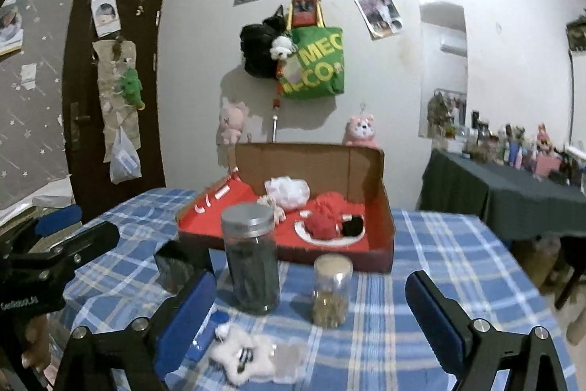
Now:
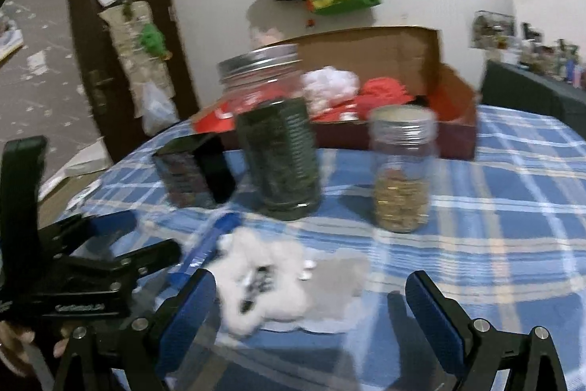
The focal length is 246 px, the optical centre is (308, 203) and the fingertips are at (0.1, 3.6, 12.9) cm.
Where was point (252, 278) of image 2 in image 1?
[241, 353]
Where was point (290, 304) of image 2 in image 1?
[264, 369]
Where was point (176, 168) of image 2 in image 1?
[176, 268]
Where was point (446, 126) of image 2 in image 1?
[369, 255]
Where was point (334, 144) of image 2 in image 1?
[288, 259]
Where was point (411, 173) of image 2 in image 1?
[336, 294]
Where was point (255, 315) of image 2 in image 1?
[245, 374]
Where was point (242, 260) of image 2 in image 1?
[236, 344]
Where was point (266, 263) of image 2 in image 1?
[250, 346]
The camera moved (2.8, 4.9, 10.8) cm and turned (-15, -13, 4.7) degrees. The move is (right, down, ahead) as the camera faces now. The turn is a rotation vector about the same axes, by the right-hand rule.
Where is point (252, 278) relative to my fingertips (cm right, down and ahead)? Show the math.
Match in image 1: (241, 353)
Lens distortion: too large to triangulate
Estimated depth ≈ 13.2 cm
Right of the camera ≈ -3.2 cm
Down from the camera ≈ 4.2 cm
From the fingertips = (right, down, depth) − fingertips = (-3.2, 4.2, 13.2) − (0.1, 3.6, 12.9) = (-3.3, 0.6, 0.3) cm
Between the fingers? maybe
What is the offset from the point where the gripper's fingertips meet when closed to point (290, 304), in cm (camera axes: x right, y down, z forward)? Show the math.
Match in image 1: (264, 369)
Lens distortion: too large to triangulate
Estimated depth ≈ 11.7 cm
Right of the camera ≈ -0.9 cm
Down from the camera ≈ 5.1 cm
From the fingertips = (right, down, depth) − fingertips = (-0.9, 5.1, 11.7) − (0.1, 3.6, 12.9) = (-1.0, 1.5, -1.2) cm
Between the fingers? maybe
